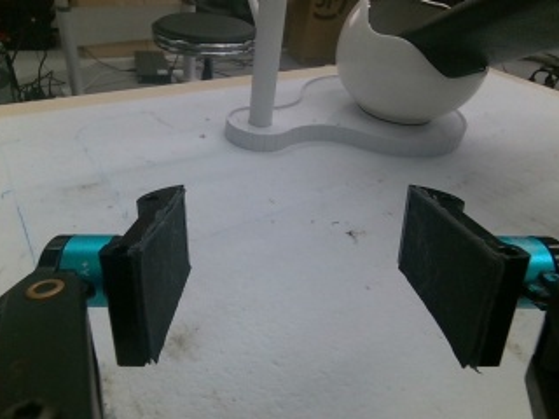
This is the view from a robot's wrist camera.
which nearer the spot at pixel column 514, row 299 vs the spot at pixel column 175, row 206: spot at pixel column 514, row 299
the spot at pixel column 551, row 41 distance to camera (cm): 26.4
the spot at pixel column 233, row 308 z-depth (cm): 18.7
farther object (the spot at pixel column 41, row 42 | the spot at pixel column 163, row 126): spot at pixel column 41, row 42
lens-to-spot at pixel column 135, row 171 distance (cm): 26.8
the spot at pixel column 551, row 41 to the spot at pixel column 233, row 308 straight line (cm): 27.4
